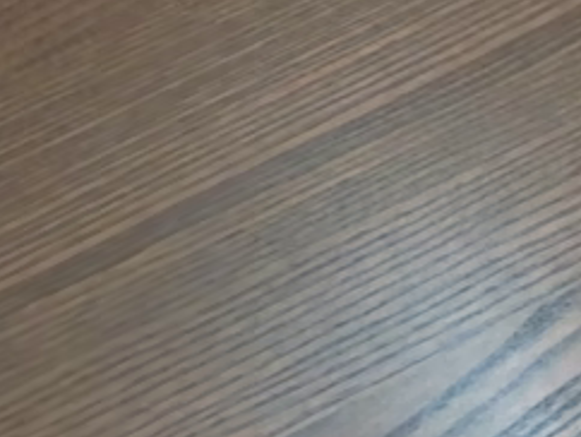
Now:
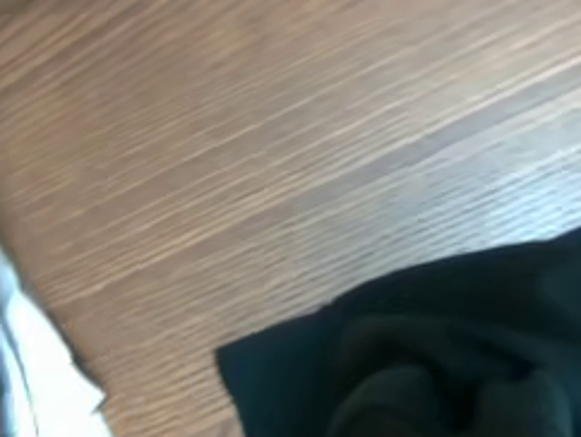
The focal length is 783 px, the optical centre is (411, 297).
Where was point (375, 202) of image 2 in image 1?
[54, 323]
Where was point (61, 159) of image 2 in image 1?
out of view
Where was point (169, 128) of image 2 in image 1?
out of view
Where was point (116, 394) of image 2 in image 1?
out of view
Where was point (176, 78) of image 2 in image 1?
out of view
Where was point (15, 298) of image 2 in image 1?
out of view
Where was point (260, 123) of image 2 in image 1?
out of view
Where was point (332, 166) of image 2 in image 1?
out of view
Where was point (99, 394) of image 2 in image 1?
out of view
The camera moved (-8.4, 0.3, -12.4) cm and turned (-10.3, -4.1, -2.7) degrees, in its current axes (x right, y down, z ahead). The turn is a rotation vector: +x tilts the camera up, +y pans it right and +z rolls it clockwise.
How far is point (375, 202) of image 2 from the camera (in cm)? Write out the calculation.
Same point in image 1: (54, 323)
Lens distortion: small
Without the rotation = (54, 323) rotated by (10.3, 4.1, 2.7) degrees = (118, 167)
Shift in x = 118 - 375 = -257 px
Pixels from centre = 118 - 411 = -293 px
Depth = (focal length · move right - pixels from centre · move ahead) / shift = (783 · (-8.4) - (-293) · (-12.4)) / (-257) = (-6577.2 - 3633.2) / (-257) = -10210.4 / (-257) = 39.7 cm
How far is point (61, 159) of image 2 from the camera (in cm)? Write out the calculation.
Same point in image 1: out of view, so can't triangulate
Depth ≈ 41.1 cm
